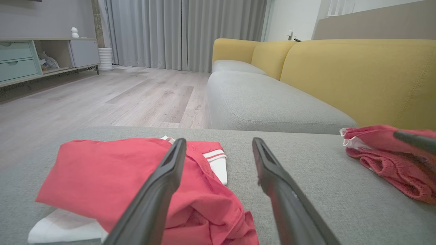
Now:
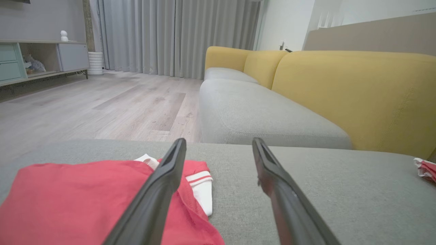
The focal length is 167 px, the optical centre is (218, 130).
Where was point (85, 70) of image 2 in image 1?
[96, 66]
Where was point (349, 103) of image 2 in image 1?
[359, 91]
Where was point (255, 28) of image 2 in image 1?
[263, 18]
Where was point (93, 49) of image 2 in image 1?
[103, 44]
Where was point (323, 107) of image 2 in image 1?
[332, 96]
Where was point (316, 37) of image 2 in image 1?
[326, 26]
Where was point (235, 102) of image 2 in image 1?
[244, 93]
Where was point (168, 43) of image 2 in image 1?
[175, 37]
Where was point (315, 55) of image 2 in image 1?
[324, 44]
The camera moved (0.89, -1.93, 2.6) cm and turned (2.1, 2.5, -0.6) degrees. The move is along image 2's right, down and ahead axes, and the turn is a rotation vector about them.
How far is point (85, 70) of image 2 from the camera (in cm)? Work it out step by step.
Match in image 1: (96, 66)
Lens distortion: small
With the camera's turn undone = (96, 66) rotated by (-2.1, -2.5, 0.6) degrees = (87, 70)
Disparity in x = 87 - 85 = 2 px, too small to triangulate
Depth ≈ 230.8 cm
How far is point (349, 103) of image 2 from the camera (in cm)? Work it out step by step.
Match in image 1: (359, 91)
Lens distortion: too large to triangulate
Depth ≈ 73.4 cm
